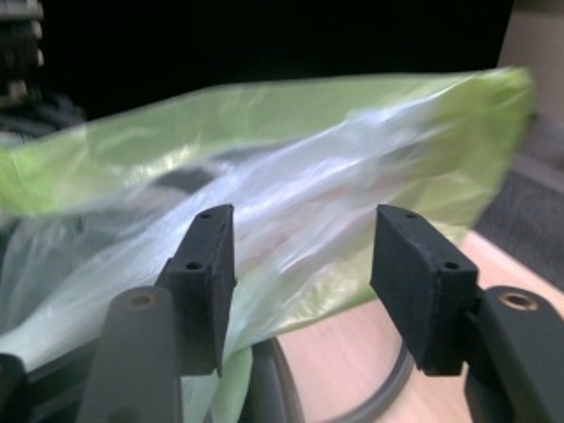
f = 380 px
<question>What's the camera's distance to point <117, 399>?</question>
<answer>It's roughly 50 millimetres from the lens.</answer>
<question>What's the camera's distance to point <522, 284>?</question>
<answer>It's roughly 431 millimetres from the lens.</answer>
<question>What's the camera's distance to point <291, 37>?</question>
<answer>It's roughly 1352 millimetres from the lens.</answer>
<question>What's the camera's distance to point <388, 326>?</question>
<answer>It's roughly 414 millimetres from the lens.</answer>
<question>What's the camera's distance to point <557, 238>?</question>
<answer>It's roughly 1301 millimetres from the lens.</answer>
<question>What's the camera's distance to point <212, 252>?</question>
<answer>It's roughly 85 millimetres from the lens.</answer>
